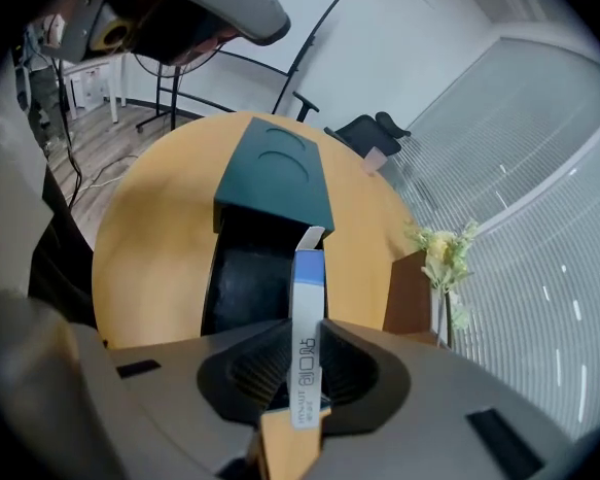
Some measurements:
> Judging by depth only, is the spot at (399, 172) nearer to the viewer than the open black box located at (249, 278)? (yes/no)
No.
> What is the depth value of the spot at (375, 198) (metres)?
0.497m.
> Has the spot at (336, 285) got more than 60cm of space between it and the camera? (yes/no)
No.
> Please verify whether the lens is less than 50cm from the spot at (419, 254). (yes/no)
Yes.
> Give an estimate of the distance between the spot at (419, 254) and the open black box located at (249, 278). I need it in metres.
0.346m.
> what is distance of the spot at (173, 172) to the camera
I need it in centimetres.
20.2cm.
